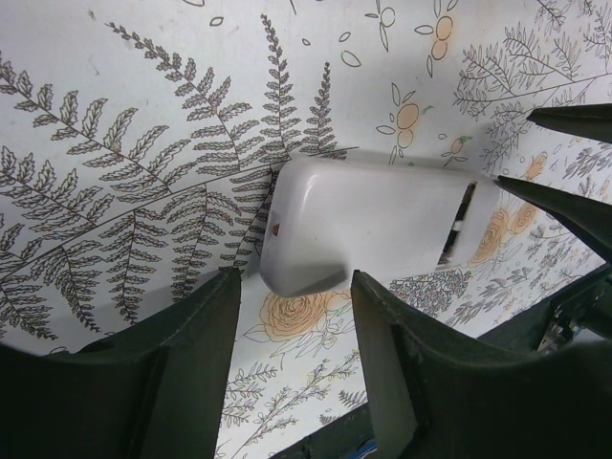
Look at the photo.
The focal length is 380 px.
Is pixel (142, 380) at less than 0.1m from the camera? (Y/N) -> Y
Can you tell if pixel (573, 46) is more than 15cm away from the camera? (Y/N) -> Y
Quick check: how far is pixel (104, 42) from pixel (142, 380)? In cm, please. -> ~8.5cm
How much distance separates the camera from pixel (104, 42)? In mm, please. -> ~95mm
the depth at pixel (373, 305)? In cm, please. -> ~10.5cm
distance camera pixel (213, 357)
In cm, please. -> ~10.6cm
